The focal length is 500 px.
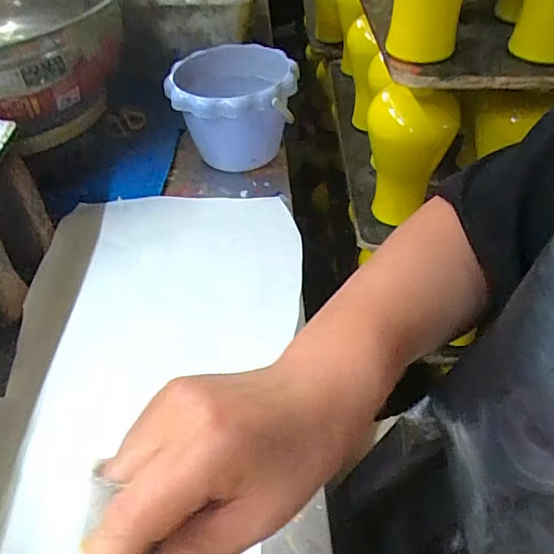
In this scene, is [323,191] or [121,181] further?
[323,191]

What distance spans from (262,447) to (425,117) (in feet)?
1.564

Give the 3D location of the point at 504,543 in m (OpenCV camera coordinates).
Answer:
(0.099, 0.116, 0.222)

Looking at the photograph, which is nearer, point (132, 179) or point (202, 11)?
point (132, 179)

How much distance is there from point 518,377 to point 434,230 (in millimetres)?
131

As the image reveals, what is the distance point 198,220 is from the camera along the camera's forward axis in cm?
58.5

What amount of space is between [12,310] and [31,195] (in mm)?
125

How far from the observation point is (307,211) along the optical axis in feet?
4.366

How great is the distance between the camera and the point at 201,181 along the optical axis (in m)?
0.644

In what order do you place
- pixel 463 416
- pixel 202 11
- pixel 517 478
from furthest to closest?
pixel 202 11
pixel 463 416
pixel 517 478

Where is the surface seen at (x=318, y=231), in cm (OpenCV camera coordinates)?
(11.4, -12.5, 138.1)

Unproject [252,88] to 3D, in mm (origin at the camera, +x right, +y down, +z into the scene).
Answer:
(-35, -266, 707)

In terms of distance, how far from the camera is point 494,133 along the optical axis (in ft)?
1.941

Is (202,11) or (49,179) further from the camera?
(202,11)

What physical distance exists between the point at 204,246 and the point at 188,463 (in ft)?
1.270

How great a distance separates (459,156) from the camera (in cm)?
61.2

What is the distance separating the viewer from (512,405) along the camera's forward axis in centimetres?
22.9

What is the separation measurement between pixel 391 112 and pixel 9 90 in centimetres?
40.5

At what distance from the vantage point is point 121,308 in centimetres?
52.2

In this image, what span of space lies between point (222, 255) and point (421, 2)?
0.338 m

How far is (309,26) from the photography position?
1.539 m

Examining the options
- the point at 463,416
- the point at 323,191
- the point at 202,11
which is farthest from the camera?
the point at 323,191

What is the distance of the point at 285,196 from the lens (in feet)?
1.999
